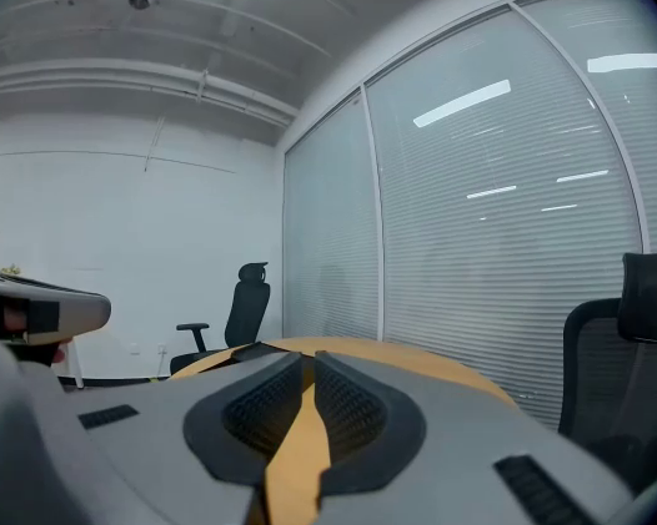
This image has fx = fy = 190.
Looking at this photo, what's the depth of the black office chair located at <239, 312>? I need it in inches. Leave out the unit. 50
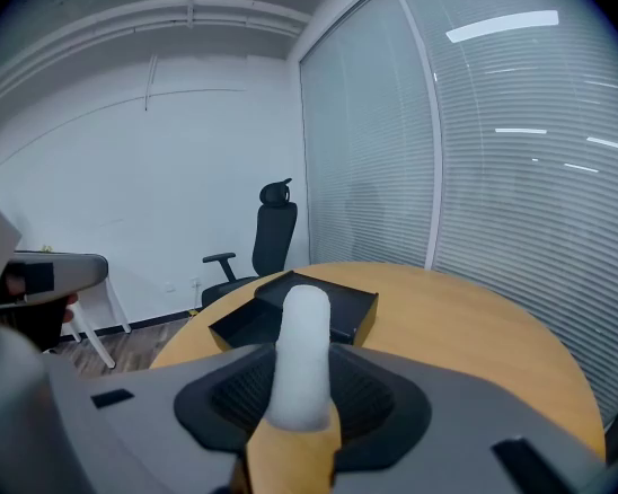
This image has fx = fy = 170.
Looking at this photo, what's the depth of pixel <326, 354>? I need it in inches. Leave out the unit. 4
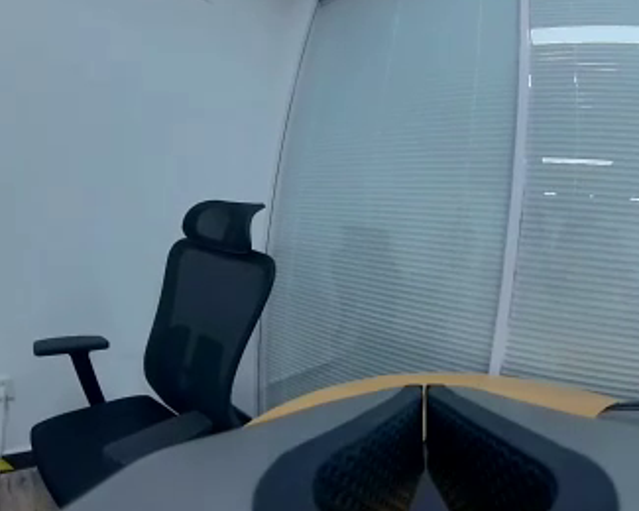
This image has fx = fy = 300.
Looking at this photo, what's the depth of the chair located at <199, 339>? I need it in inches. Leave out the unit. 36
